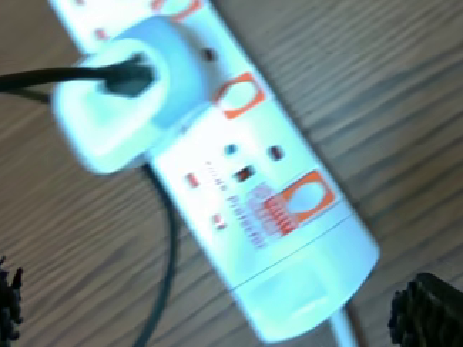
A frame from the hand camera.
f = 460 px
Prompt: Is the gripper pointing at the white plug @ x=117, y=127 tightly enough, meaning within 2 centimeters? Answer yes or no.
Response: No.

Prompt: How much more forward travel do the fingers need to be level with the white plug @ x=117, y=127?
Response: 10.6 centimeters.

